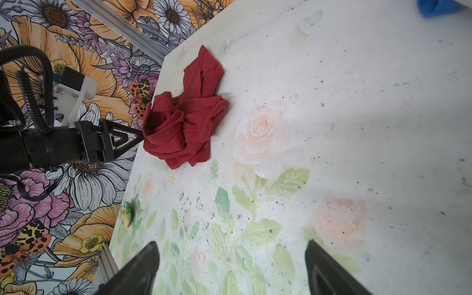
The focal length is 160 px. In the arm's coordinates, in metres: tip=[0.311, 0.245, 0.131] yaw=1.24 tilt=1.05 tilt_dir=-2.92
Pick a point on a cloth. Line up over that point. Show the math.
Cloth: at (188, 122)
Where the gripper would land: (305, 236)
Gap right in the picture ≈ -0.177 m
Gap up in the picture ≈ 0.185 m
Picture right, in the arm's axes = (cos(yaw), sin(yaw)) = (cos(1.24), sin(1.24)) = (0.325, 0.946)
Picture up, in the arm's axes = (-sin(yaw), cos(yaw)) = (-0.946, 0.325)
Move = gap right · picture right + gap up · picture up = -0.177 · (0.325, 0.946) + 0.185 · (-0.946, 0.325) = (-0.233, -0.107) m
Target = tip + move = (0.311, 0.245) + (-0.233, -0.107) = (0.078, 0.138) m
Length of the move = √((-0.233)² + (-0.107)²) = 0.256 m
Already lined up (within 0.02 m)? 0.256 ≥ 0.02, so no
